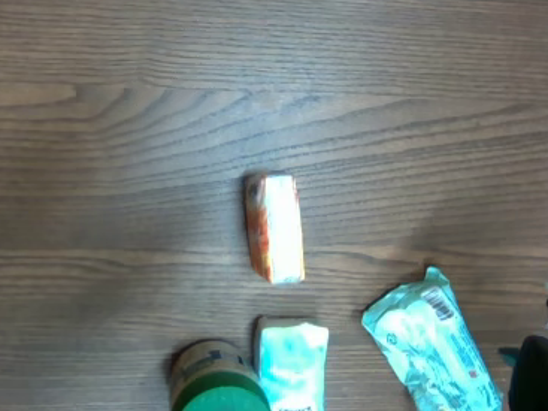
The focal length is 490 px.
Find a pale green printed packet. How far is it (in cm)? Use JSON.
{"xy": [414, 322], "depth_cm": 37.0}
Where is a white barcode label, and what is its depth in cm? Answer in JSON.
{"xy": [433, 296], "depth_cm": 37.3}
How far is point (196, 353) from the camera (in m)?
0.358
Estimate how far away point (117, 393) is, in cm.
37.4
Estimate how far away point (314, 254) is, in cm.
38.8
